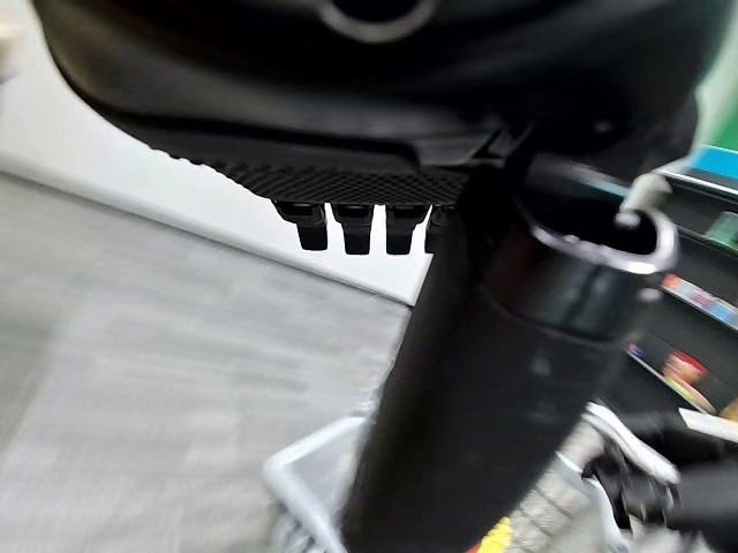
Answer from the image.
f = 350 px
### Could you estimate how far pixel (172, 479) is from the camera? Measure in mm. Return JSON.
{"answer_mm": 708}

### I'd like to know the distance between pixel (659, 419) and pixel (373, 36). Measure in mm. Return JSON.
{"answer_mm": 406}

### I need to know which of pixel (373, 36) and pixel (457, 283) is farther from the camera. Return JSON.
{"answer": "pixel (457, 283)"}

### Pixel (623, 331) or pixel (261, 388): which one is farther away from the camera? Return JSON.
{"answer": "pixel (261, 388)"}

